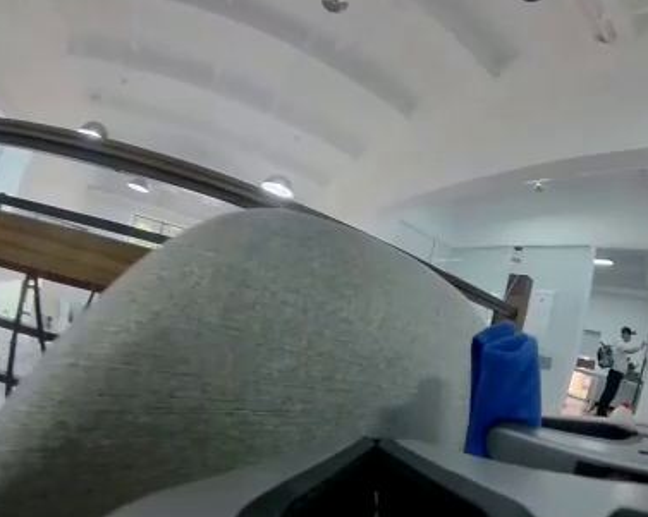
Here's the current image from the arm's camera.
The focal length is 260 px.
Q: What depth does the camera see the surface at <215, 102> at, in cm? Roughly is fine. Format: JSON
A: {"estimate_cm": 431}
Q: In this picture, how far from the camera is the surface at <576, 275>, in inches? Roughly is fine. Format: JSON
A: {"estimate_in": 96}
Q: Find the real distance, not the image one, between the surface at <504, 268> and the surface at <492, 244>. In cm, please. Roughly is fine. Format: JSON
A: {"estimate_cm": 49}
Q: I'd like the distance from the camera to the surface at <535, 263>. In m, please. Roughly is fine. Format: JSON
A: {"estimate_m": 3.03}
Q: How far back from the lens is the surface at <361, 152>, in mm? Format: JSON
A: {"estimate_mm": 4731}
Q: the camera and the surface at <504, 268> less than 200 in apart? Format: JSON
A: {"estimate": true}
